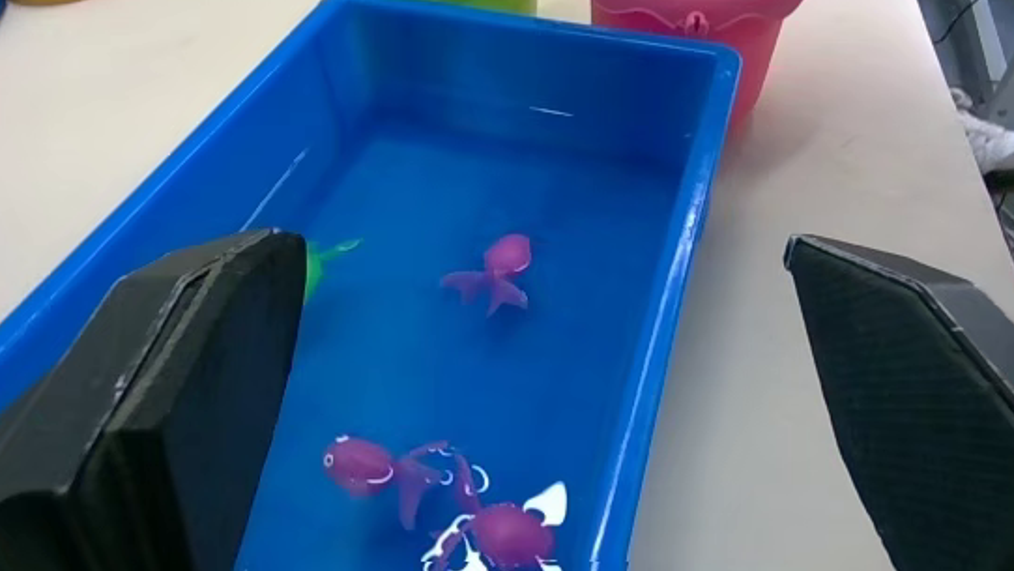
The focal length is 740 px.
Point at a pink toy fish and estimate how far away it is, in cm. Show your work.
Pixel: (362, 467)
Endpoints: (332, 478), (434, 486)
Span in pixels = √((434 − 332)² + (486 − 478)²) = 102 px
Physical span ≈ 3.3 cm
Distance = focal length × physical span / span in pixels = 740 × 3.3 / 102 = 23.9 cm
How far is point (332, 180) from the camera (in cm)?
35.2
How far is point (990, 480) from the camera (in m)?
0.061
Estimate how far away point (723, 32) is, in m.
0.345
